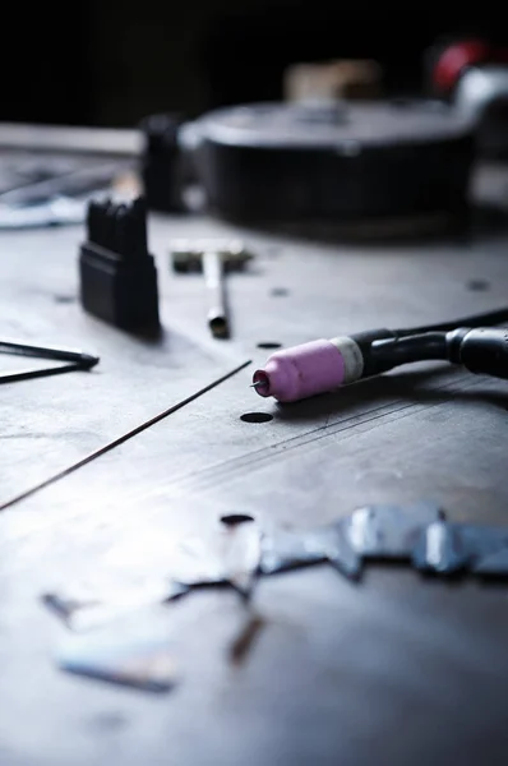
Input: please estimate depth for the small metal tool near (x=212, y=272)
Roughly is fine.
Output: 0.88 meters
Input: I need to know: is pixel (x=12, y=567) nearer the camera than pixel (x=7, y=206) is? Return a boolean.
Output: true
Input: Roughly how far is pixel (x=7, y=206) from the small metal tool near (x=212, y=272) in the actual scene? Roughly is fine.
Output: 0.23 meters
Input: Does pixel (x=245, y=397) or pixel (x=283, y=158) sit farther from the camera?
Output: pixel (x=283, y=158)
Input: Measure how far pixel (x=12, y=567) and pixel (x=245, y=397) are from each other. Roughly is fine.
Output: 0.16 meters
